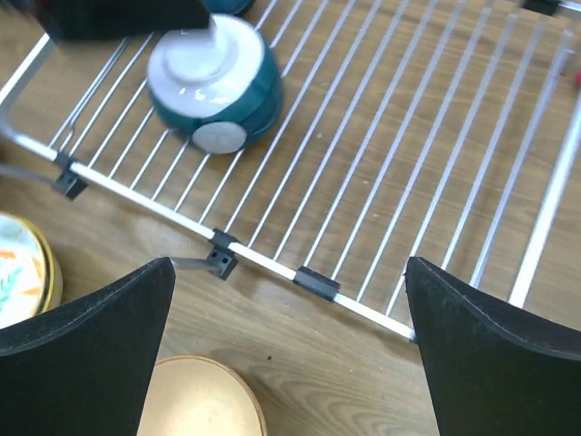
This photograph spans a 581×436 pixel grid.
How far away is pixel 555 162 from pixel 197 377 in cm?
35.7

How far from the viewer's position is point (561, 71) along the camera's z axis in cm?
37.9

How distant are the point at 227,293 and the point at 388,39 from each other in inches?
11.85

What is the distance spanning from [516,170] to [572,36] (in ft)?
0.54

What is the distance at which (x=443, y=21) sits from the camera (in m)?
0.41

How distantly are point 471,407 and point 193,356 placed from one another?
0.781 ft

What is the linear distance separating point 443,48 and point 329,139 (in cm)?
15.3

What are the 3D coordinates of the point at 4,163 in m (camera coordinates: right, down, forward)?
(-0.299, -0.057, 0.430)

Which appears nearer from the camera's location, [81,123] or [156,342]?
[156,342]

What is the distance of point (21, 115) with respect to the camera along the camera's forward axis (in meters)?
0.45

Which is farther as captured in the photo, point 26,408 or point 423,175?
point 423,175

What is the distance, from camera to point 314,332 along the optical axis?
340 millimetres

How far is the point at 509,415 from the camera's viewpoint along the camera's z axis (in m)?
0.07

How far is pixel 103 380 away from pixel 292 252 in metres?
0.27

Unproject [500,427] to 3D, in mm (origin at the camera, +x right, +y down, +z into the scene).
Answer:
(40, 40, 76)

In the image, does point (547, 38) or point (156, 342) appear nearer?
point (156, 342)

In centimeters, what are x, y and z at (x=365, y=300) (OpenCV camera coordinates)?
(6.3, 7.0, 34.2)

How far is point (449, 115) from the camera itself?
382mm

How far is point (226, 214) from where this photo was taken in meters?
0.38

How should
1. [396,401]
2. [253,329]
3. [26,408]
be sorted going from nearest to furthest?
[26,408], [396,401], [253,329]

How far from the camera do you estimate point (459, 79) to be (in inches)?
15.37

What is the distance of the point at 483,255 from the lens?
1.107 ft

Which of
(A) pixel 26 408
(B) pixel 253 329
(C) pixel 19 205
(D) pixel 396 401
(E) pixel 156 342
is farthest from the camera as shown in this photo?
(C) pixel 19 205
